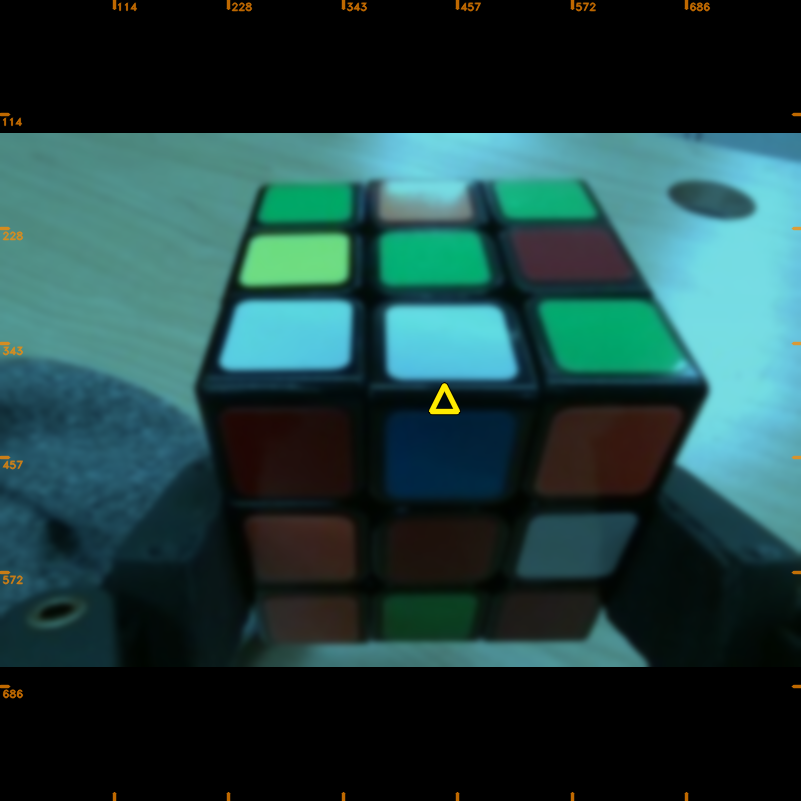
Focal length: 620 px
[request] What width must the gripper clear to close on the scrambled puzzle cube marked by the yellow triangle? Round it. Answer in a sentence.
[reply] It measures about 6 centimetres.
